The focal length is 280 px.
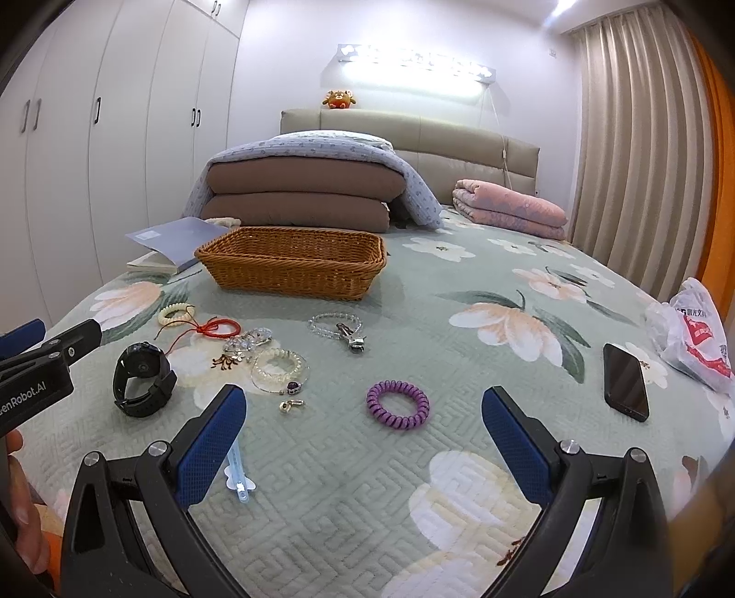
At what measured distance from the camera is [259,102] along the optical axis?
5.298 feet

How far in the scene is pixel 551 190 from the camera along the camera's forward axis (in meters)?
1.820

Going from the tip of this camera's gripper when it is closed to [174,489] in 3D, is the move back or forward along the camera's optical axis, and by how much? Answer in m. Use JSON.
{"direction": "back", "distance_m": 0.078}

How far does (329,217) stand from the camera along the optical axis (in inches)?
31.29

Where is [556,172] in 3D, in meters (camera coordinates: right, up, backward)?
(1.577, 1.107, -1.746)

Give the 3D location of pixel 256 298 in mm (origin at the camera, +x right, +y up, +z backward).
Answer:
(-155, 11, -379)

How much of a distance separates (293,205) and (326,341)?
598 mm

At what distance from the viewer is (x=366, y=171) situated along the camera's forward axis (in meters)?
0.767

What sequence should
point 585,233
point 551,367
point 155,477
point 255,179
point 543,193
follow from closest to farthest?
point 155,477 < point 551,367 < point 255,179 < point 585,233 < point 543,193

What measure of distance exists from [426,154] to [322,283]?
1.657 m

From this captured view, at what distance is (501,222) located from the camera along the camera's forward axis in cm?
127.0

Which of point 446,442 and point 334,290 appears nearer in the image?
point 446,442

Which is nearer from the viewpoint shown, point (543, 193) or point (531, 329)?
point (531, 329)

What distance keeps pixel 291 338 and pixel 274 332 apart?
2.4 cm

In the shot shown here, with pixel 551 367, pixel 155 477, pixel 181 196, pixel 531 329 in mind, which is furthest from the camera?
pixel 181 196

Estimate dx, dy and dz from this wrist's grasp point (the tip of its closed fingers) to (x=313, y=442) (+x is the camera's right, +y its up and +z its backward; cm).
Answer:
(-4.1, -6.5, -6.2)

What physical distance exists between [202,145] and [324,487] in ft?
6.774

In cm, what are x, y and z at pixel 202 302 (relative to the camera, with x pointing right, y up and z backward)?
(-23.4, 0.5, -35.7)

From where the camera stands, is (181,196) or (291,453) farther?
(181,196)

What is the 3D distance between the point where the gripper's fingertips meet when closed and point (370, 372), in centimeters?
14.1

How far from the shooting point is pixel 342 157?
29.60 inches

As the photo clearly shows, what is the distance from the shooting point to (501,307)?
0.421 metres

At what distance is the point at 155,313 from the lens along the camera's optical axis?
12.36 inches

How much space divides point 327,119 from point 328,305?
5.615 ft

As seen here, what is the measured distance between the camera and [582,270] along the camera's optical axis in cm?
77.6

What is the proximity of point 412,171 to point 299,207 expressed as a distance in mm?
359

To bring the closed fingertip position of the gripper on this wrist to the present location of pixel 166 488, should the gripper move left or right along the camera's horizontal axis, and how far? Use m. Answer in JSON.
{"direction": "left", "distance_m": 0.050}
